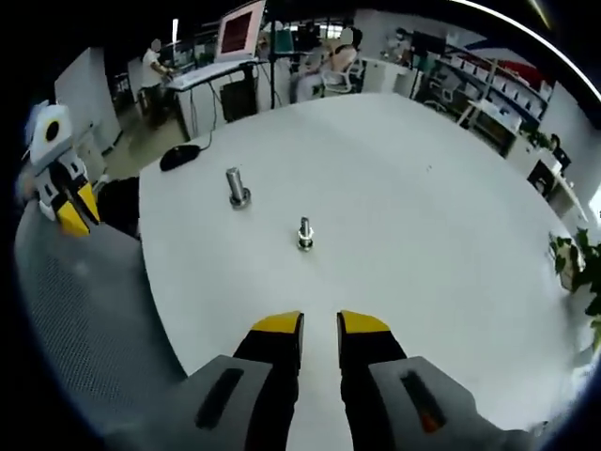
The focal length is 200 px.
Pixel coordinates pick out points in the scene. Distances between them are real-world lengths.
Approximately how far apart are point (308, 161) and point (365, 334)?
352 millimetres

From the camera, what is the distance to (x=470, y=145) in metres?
0.540

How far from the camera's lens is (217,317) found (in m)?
0.199

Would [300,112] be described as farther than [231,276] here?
Yes

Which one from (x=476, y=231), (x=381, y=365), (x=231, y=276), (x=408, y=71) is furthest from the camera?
(x=408, y=71)

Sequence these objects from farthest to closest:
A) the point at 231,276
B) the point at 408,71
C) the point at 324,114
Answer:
the point at 408,71, the point at 324,114, the point at 231,276

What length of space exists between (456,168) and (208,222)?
1.906 ft

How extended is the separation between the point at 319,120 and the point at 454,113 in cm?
439.0

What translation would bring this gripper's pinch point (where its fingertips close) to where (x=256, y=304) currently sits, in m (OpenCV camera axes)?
(-0.080, 0.039, 0.086)

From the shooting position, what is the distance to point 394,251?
26.4 centimetres

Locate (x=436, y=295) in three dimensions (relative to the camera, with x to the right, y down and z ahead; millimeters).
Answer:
(165, 96, 222)

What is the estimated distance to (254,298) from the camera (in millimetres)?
219

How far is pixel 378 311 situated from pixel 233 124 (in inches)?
23.30

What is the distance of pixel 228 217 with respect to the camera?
291 millimetres

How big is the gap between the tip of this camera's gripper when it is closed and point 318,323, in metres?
0.095

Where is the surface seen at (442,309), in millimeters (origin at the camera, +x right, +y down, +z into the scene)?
(172, 114, 209)

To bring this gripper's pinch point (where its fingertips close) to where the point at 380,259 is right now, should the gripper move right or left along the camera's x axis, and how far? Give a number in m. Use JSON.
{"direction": "right", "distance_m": 0.078}

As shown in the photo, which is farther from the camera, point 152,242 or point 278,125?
point 278,125

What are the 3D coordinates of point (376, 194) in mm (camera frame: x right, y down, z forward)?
(106, -54, 332)

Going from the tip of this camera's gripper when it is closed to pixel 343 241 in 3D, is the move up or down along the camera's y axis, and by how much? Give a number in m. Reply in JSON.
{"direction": "up", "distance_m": 0.033}

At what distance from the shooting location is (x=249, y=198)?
29.9cm

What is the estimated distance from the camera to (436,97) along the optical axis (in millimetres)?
3085

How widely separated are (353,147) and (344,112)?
9.32 inches

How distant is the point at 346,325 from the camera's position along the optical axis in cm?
9.1

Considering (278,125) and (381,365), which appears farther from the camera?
(278,125)

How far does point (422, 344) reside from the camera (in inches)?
7.23

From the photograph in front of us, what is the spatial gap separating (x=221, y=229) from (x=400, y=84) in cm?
409.7
